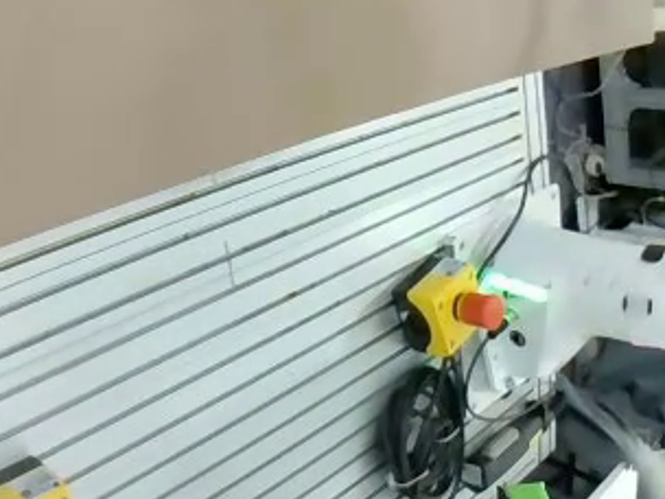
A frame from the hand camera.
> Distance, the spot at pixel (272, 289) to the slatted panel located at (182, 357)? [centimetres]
10.9 centimetres
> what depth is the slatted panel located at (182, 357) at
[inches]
25.8 inches
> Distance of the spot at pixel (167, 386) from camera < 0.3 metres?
no
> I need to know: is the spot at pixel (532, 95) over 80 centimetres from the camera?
yes
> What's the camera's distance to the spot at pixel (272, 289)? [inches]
28.3 inches
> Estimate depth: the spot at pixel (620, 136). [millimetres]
2656 millimetres
